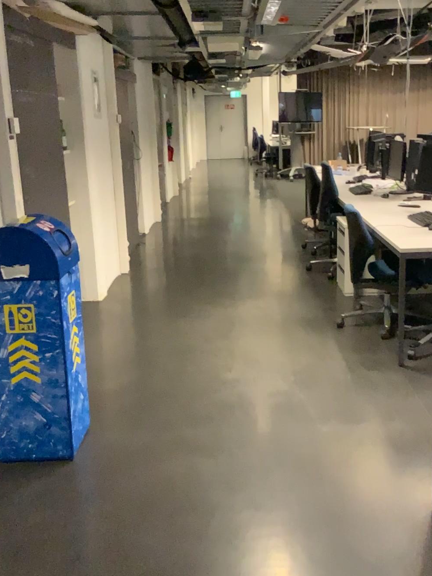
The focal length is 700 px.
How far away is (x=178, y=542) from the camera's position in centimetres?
256

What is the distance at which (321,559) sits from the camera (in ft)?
7.96

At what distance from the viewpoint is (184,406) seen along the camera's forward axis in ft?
12.3

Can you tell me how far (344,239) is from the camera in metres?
4.88

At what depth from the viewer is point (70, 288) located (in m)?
3.26

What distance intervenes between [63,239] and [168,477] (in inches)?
47.6

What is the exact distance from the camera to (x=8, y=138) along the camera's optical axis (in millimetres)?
3286

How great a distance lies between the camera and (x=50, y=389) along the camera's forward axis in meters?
3.18

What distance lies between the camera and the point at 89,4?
4321mm

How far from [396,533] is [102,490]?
1.20 metres

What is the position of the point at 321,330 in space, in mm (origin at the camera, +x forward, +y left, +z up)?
(4872, -742, -301)

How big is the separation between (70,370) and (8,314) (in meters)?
0.38

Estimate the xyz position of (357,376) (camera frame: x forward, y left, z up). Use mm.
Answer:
(4066, -831, -520)

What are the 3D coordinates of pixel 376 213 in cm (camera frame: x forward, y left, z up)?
(472, -110, 51)

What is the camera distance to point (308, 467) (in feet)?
10.0

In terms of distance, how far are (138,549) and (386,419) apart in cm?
151
